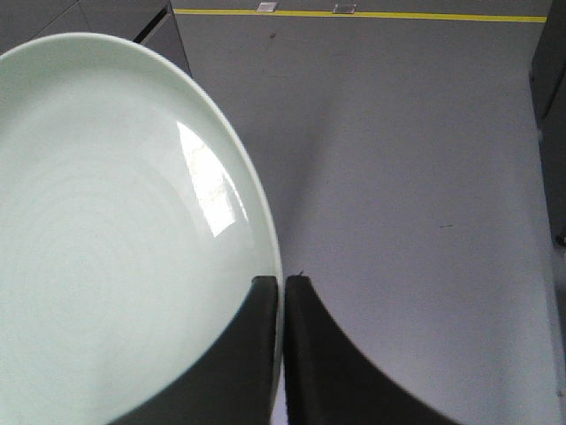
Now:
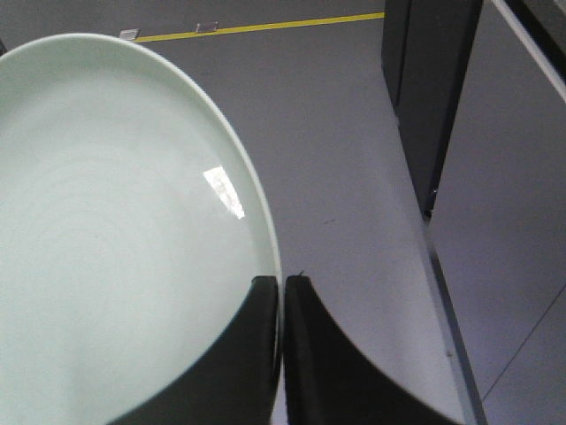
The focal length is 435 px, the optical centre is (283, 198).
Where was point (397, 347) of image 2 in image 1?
[502, 371]
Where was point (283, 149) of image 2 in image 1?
[407, 144]
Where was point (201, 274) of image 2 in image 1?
moved
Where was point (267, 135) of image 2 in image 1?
[392, 127]
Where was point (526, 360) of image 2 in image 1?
out of view
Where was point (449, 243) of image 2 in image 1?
out of view
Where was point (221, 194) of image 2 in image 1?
moved
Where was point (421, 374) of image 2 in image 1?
[524, 405]
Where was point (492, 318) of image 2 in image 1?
out of view
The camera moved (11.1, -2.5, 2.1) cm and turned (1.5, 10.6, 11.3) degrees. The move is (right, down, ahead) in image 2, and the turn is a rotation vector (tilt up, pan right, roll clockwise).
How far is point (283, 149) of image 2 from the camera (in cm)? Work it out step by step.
In image 1: (407, 144)
Lens distortion: small
Without the rotation = (407, 144) rotated by (-1.5, -10.6, -11.3) degrees = (312, 142)
Disparity in x = 312 - 283 = 29 px
Pixels from centre = 312 - 283 = 29 px
Depth = (focal length * move right - pixels from centre * move ahead) / disparity = (435 * 11.1 - 29 * 2.1) / 29 = (4828.5 - 60.9) / 29 = 4767.6 / 29 = 164.4 cm
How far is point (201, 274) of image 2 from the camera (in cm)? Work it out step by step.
In image 1: it moved, so can't triangulate
Depth ~ 16.5 cm
